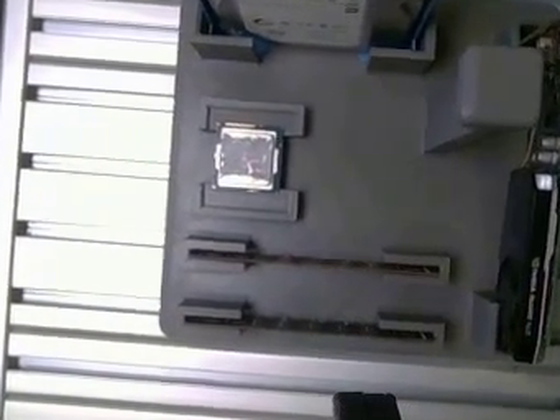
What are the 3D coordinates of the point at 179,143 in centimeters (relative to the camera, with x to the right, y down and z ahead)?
(-5.6, -3.7, 37.0)

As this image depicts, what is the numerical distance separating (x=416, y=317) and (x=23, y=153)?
0.807 feet

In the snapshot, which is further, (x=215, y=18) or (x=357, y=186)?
(x=357, y=186)

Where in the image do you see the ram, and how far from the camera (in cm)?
[314, 324], 36.6 cm

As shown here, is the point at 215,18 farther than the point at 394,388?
No

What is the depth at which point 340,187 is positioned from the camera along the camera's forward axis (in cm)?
36.6

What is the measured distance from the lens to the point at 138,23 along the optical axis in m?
0.38

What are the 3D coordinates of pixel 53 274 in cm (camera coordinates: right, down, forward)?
(-13.1, 3.8, 38.4)

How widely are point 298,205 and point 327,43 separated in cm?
9.0

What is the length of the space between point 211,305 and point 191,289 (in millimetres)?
20

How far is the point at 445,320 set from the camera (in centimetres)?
36.4

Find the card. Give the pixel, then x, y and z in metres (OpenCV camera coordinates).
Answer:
(526, 256), at (0.114, 0.022, 0.294)

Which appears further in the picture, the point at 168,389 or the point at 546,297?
the point at 168,389

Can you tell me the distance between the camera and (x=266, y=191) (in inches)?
14.15

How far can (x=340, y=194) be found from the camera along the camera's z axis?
36.6 cm

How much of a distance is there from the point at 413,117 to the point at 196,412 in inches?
8.30

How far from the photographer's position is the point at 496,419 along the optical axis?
369mm

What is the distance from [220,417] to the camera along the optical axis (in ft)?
1.24

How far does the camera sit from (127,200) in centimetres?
38.0

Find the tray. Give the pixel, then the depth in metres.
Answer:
(335, 166), 0.366 metres
